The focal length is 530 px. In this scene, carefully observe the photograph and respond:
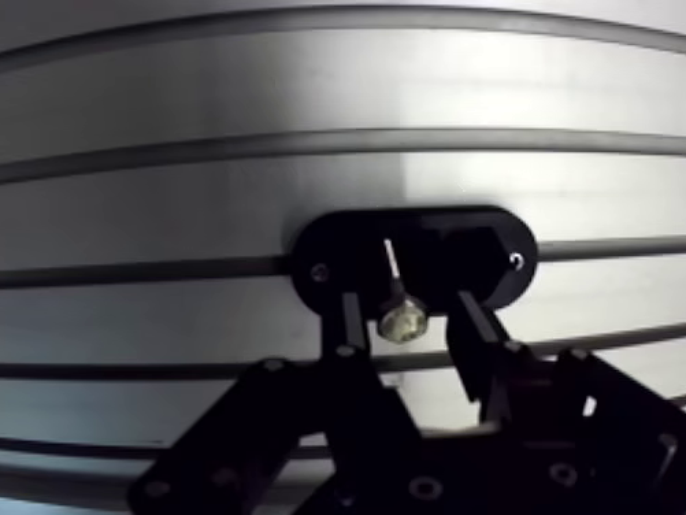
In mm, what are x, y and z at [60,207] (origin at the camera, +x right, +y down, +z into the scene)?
(-121, -22, 203)

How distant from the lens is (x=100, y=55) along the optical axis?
0.605 feet

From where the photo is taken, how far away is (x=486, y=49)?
19.5 centimetres

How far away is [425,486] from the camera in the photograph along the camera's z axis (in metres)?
0.08

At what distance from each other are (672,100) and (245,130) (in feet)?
0.65

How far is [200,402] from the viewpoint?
237 millimetres

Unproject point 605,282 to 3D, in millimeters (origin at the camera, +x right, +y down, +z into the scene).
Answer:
(128, 12, 233)

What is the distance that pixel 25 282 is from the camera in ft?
0.71

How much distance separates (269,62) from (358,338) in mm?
113

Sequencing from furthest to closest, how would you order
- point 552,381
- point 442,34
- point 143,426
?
point 143,426 → point 442,34 → point 552,381

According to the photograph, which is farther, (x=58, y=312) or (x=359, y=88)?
(x=58, y=312)

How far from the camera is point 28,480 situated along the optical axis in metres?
0.25

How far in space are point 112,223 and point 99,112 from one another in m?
0.05

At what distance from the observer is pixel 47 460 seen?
0.25 m

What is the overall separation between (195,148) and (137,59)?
0.04 meters

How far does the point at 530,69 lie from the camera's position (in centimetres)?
19.8

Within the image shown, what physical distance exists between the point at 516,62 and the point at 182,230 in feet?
0.51

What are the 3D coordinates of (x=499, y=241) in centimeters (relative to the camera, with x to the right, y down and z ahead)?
(6.4, -0.7, 21.0)

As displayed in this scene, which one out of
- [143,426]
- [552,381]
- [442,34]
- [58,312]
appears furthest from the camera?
[143,426]

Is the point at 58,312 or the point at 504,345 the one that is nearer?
the point at 504,345

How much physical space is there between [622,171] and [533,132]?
0.05 m

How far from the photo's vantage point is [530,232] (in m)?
0.21
